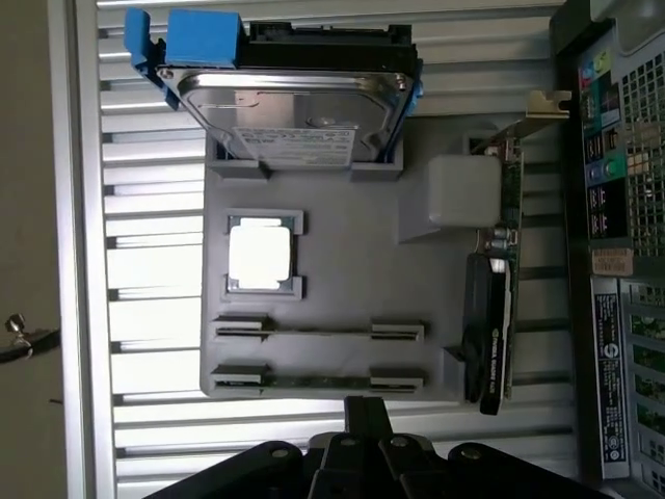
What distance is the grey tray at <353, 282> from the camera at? 30cm
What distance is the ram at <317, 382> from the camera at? 29cm
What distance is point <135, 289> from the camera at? 31cm
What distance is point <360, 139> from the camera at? 22cm
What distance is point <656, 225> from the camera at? 23cm
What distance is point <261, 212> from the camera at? 29cm
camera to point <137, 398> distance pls 31cm
